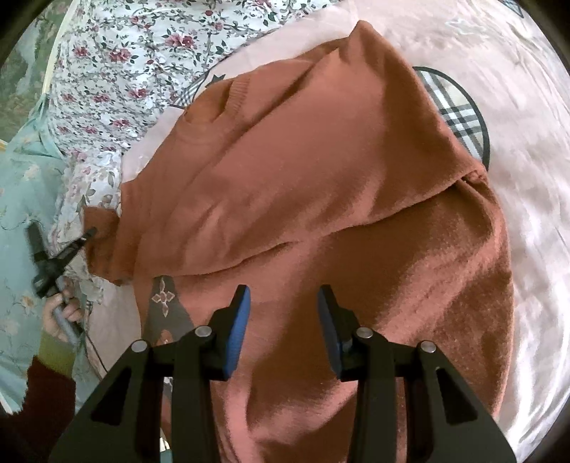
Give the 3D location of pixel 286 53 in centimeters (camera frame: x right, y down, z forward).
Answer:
(0.2, -24.3, 22.0)

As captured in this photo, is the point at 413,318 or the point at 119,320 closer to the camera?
the point at 413,318

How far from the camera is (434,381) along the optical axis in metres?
0.048

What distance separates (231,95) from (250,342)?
0.272 meters

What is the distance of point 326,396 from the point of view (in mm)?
132

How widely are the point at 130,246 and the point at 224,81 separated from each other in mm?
299

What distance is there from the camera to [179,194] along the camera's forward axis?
280 mm

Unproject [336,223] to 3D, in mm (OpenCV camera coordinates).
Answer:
(40, -10, 168)

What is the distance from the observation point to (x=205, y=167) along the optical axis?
0.257 metres

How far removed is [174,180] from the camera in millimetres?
290

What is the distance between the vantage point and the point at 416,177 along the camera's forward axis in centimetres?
13.1

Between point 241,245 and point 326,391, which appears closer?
point 326,391

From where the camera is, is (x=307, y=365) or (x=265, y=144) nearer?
(x=307, y=365)

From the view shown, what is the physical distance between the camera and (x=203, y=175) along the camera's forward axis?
25.6 cm

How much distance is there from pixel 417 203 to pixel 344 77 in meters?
0.140

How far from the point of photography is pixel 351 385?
0.410 feet

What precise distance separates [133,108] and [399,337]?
57.8 cm

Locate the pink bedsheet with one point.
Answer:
(534, 178)

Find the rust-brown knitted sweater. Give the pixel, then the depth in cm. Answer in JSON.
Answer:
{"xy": [303, 171], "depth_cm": 18.9}
